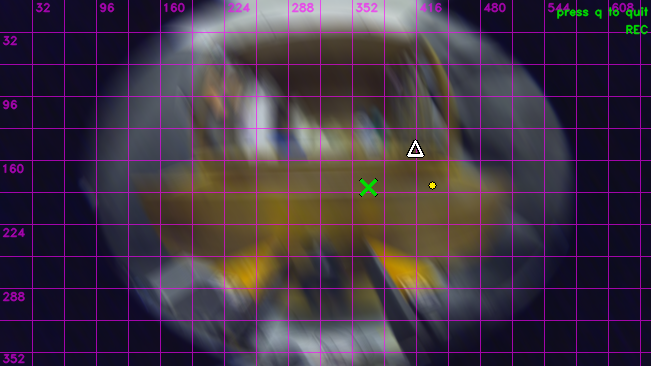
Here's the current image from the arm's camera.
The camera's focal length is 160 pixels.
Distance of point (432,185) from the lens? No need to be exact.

Approx. 13 cm

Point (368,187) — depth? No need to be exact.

Approx. 13 cm

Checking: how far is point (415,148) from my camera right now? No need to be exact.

Approx. 40 cm

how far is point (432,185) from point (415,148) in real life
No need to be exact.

Approx. 33 cm

